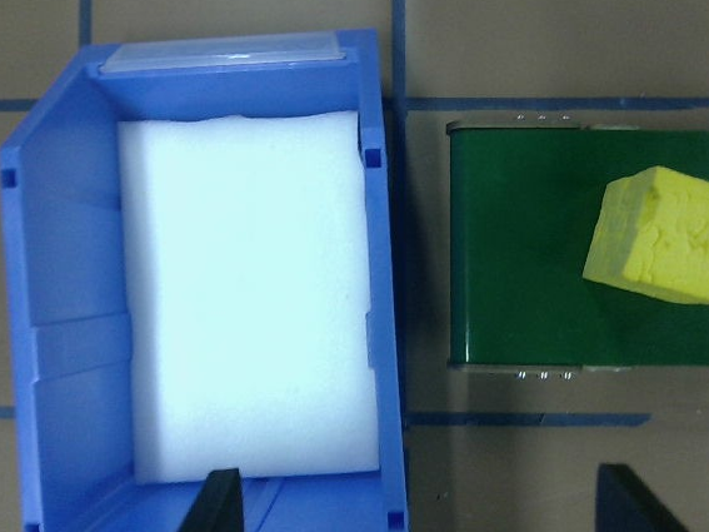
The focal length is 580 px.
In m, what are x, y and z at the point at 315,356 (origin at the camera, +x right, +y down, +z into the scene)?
(-0.027, 0.063, 0.404)

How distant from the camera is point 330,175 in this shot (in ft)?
1.327

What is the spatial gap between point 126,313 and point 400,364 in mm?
199

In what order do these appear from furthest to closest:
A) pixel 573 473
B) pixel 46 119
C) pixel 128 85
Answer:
pixel 573 473 > pixel 128 85 > pixel 46 119

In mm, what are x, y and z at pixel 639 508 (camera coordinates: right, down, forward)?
(58, 50, 116)

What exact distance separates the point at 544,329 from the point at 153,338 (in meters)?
0.264

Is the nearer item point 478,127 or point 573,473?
point 478,127

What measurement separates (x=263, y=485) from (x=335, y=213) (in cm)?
19.4

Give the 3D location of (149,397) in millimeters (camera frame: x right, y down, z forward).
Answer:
(-142, 91, 405)

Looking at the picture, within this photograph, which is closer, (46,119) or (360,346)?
(46,119)

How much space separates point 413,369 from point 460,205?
5.35 inches

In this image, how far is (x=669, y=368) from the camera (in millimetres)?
420

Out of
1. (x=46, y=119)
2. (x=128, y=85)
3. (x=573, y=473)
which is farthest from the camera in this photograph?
(x=573, y=473)

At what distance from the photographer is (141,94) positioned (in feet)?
1.294

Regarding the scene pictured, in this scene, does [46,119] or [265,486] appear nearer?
[46,119]

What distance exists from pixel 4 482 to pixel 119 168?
0.262 m

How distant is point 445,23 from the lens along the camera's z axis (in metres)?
0.436

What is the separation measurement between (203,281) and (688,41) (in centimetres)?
39.5

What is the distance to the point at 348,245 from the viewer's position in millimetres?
404

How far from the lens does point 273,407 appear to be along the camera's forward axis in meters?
0.403

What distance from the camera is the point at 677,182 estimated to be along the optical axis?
0.298m

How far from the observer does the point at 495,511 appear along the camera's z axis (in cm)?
42.7

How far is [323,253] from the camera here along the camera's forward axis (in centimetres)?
40.5
